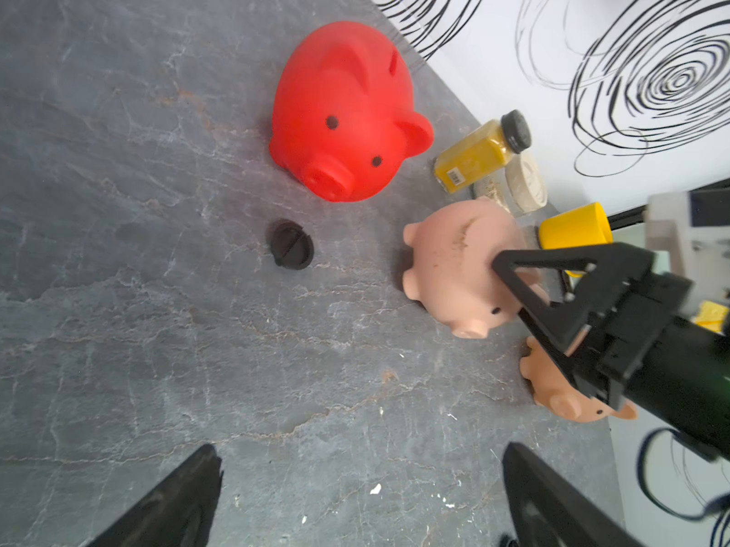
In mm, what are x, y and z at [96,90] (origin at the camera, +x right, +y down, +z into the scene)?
(-160, -102, 181)

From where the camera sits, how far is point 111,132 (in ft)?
0.592

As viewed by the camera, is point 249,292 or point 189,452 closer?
point 189,452

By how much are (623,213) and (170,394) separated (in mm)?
967

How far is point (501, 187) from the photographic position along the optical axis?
43.4 cm

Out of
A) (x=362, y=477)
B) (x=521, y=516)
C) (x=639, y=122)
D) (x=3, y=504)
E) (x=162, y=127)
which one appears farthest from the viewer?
(x=639, y=122)

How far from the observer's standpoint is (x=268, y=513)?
0.619 ft

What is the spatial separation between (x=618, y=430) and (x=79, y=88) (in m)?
0.928

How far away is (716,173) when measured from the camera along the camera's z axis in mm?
642

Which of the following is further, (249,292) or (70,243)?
(249,292)

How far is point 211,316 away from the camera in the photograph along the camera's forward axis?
0.194 m

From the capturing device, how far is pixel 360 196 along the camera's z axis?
235 millimetres

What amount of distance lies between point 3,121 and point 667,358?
1.217 ft

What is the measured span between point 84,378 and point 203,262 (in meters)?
0.082

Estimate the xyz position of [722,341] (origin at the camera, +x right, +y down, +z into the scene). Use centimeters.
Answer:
(19.6, 3.5, 17.0)

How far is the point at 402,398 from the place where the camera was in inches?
11.13

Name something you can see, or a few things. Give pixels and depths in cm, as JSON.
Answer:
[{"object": "peach-tan piggy bank", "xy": [555, 393], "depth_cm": 39.1}]

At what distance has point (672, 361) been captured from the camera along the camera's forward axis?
172 mm
